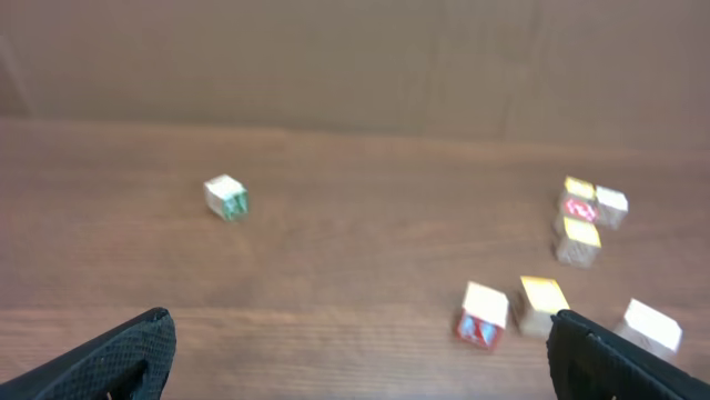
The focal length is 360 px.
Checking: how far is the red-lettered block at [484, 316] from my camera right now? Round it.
Roughly 26 cm.
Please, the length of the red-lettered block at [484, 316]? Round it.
About 4 cm, I think.
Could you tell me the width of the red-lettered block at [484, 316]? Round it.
It's about 3 cm across.
